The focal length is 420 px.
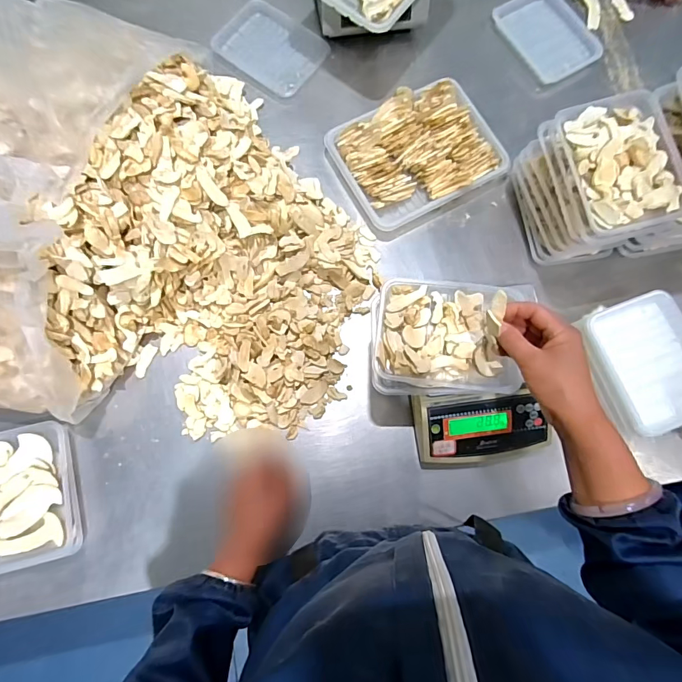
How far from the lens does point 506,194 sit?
0.73 meters

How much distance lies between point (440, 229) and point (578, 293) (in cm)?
25.3

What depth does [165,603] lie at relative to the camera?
15.83 inches

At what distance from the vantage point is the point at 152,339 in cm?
64.8

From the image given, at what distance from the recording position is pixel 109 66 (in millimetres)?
578

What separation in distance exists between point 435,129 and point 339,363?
0.43m

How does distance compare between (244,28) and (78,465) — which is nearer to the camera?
(78,465)

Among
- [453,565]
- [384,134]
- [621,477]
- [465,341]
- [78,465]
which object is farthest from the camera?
[384,134]

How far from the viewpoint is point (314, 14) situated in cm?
80.8

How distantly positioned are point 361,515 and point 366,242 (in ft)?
1.40

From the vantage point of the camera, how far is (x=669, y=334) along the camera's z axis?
2.019 ft

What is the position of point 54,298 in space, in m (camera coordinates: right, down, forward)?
(-0.376, -0.055, 0.545)

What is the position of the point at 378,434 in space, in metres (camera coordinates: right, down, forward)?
(0.056, 0.143, 0.631)

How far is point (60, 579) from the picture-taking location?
560mm

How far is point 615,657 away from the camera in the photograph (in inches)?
8.10

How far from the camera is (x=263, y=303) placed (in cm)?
66.1

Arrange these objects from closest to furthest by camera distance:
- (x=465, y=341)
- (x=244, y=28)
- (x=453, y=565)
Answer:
(x=453, y=565), (x=465, y=341), (x=244, y=28)

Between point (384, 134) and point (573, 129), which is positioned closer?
point (573, 129)

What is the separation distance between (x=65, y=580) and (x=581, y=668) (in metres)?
0.64

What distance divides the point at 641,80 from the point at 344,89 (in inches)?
21.48

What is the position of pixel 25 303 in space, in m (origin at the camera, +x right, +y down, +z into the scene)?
(-0.374, -0.044, 0.492)
